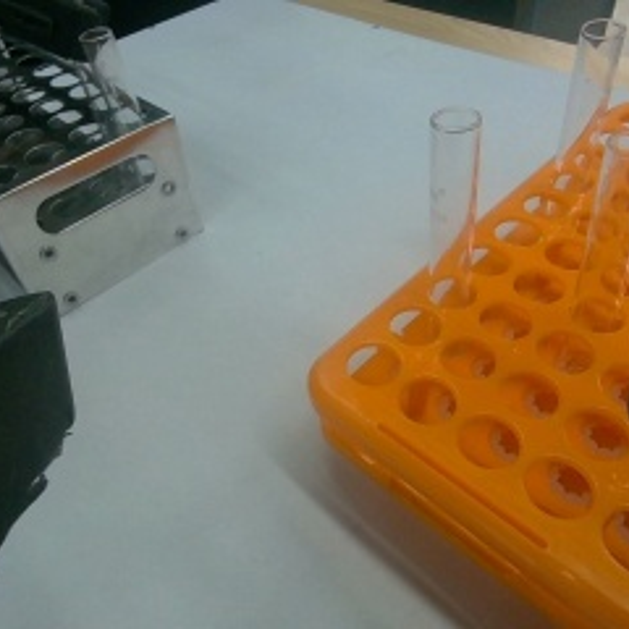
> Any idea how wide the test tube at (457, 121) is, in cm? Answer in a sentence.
Edge to edge, the test tube at (457, 121) spans 1.4 cm.
